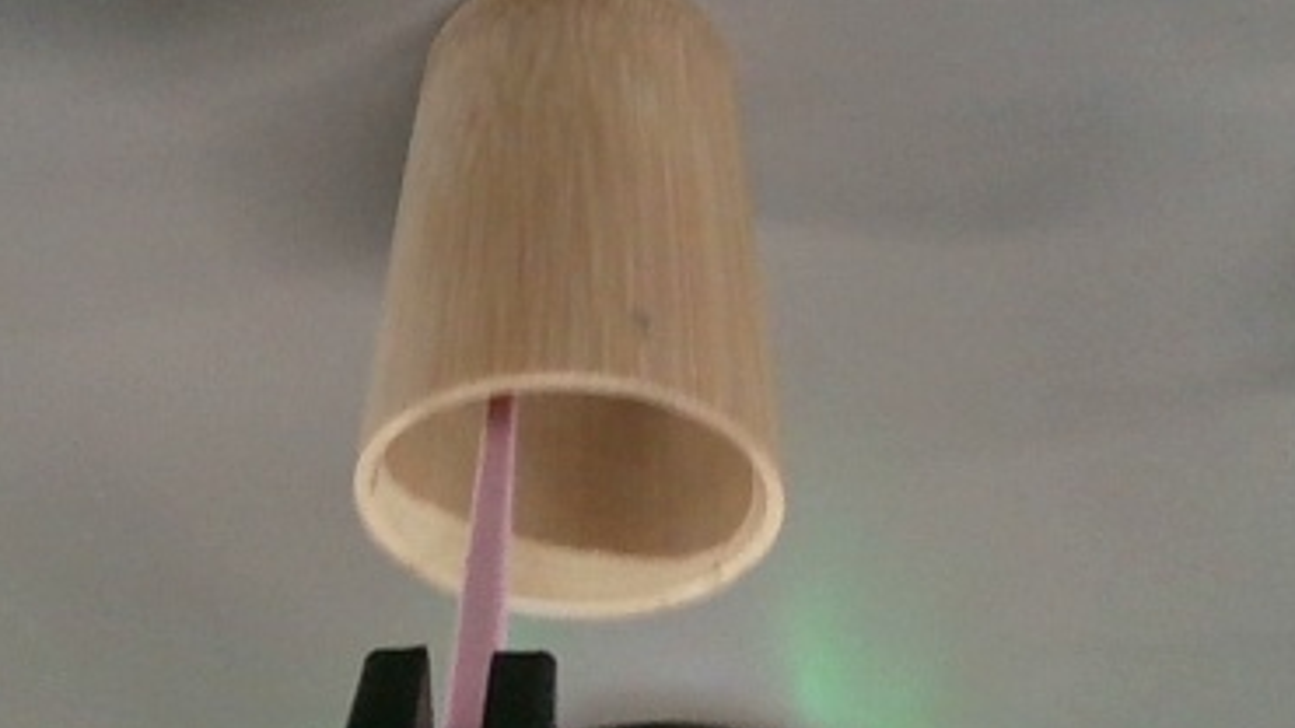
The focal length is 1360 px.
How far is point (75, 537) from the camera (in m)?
0.507
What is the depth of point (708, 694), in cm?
57.8
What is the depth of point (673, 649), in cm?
55.2
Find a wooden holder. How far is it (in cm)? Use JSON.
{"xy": [568, 271], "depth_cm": 25.2}
